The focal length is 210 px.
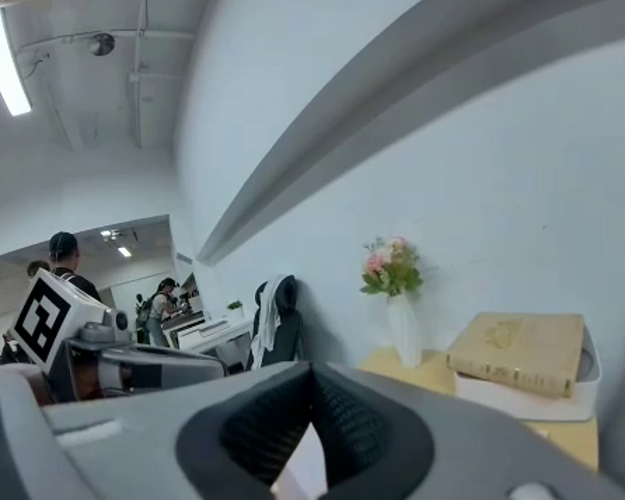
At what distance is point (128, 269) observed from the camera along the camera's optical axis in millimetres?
5395

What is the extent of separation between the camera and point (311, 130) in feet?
2.150

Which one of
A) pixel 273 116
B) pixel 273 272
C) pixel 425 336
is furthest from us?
pixel 273 272

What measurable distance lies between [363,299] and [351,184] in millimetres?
402

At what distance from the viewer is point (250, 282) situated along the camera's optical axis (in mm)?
1563

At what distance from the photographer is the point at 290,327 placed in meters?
0.826

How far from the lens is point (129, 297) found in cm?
532.0

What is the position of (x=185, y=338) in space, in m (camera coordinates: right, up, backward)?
(-1.085, -0.748, -1.562)

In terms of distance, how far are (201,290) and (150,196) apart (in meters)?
1.445

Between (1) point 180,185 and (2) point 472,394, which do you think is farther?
(1) point 180,185

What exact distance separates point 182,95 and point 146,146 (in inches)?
44.24

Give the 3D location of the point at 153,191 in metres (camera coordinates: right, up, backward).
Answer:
(-2.145, 0.812, -2.422)

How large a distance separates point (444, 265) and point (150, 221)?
10.661 feet

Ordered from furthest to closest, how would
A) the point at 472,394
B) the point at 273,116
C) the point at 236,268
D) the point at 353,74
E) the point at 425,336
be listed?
the point at 236,268
the point at 273,116
the point at 425,336
the point at 353,74
the point at 472,394

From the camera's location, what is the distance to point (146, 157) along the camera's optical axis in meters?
2.431

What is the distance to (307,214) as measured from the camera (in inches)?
34.67

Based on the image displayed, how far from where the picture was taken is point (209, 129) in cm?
119.8

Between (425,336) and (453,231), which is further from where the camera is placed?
(425,336)

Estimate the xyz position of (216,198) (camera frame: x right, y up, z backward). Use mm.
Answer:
(-612, 334, -1267)

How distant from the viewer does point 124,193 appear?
2197mm

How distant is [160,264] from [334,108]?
7.372 metres

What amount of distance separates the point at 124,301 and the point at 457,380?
7990mm

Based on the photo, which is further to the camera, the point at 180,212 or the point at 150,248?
the point at 150,248
